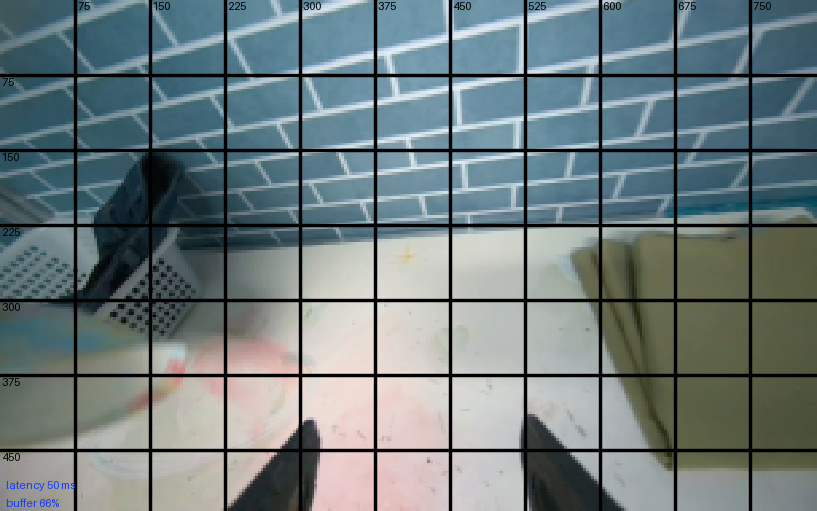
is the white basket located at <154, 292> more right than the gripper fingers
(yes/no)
No.
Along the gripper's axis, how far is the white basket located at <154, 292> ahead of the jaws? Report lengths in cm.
25.9 cm.
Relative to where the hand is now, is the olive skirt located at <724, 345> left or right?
Right.
